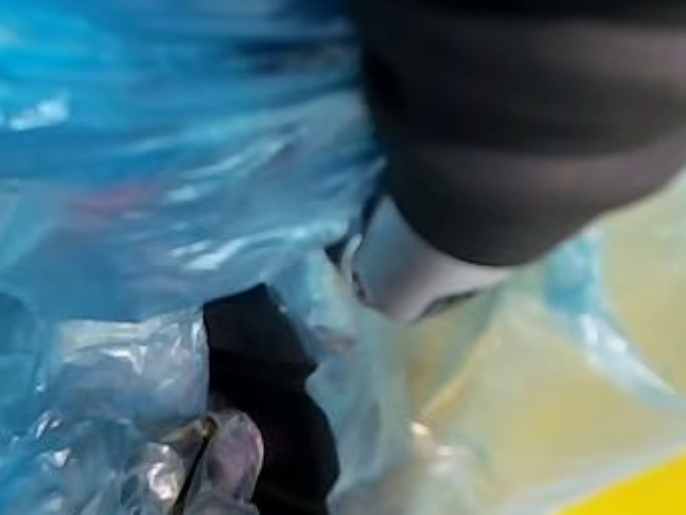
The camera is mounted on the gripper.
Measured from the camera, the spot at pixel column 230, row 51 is 3.2 inches away.
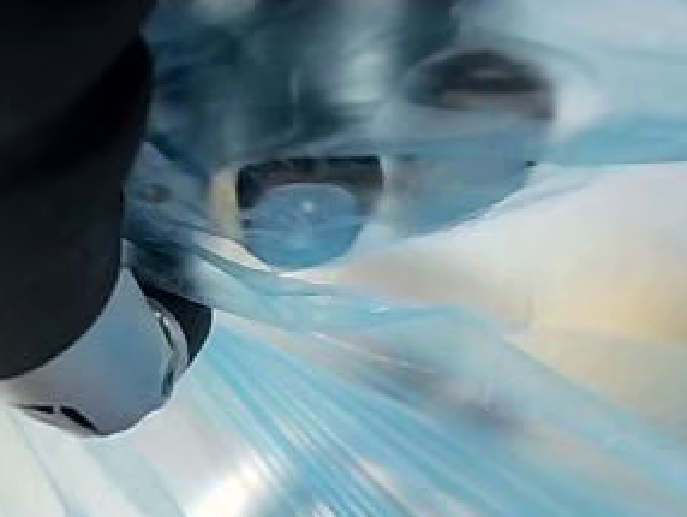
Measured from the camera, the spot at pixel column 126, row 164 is 2.5 inches away.
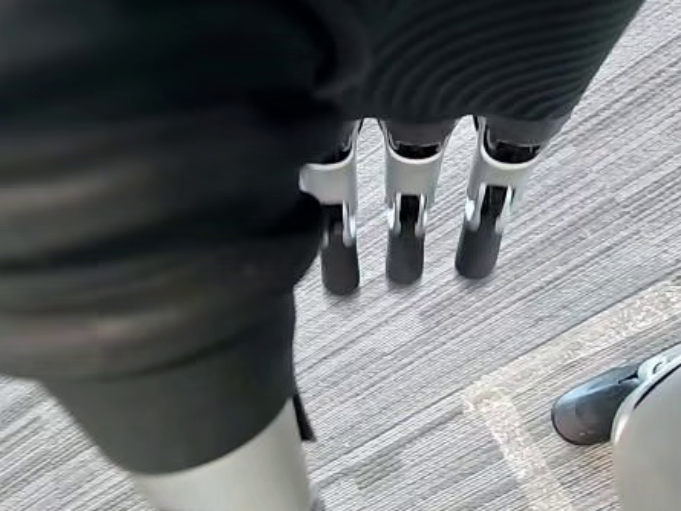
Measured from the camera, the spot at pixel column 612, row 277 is 20.0 inches away.
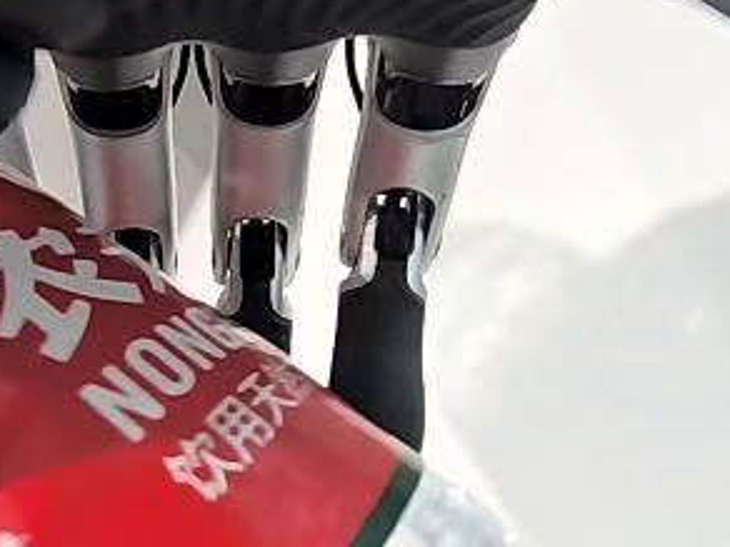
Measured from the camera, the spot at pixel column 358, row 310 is 5.4 inches away.
